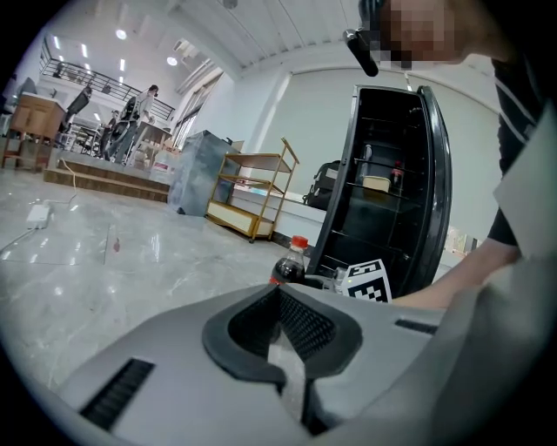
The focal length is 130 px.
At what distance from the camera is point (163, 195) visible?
4.133 feet

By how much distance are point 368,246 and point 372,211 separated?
223mm

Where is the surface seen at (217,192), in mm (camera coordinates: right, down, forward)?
(-633, -301, 1333)

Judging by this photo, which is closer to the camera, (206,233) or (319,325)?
(319,325)

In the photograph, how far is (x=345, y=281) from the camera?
165 mm

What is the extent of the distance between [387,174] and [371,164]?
4.56 inches

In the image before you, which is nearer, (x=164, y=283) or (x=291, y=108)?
(x=164, y=283)

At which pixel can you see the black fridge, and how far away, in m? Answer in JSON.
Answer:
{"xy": [382, 201], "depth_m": 0.562}

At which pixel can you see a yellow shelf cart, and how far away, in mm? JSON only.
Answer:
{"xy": [252, 196], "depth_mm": 1373}

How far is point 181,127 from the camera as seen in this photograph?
3.767m

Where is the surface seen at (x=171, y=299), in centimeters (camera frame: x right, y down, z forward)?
(-26.3, 19.8, 25.2)

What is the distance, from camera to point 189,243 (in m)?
0.596

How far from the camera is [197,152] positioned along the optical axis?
101.6 cm

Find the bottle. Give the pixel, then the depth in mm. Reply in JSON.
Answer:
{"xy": [291, 265], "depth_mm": 234}

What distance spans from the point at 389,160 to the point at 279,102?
180.1 cm

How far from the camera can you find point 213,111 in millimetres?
2090

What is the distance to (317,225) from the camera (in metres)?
1.027

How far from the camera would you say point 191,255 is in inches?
19.46

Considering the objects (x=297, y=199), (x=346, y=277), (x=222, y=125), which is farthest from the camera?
(x=222, y=125)

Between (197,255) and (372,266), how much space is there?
0.604 meters
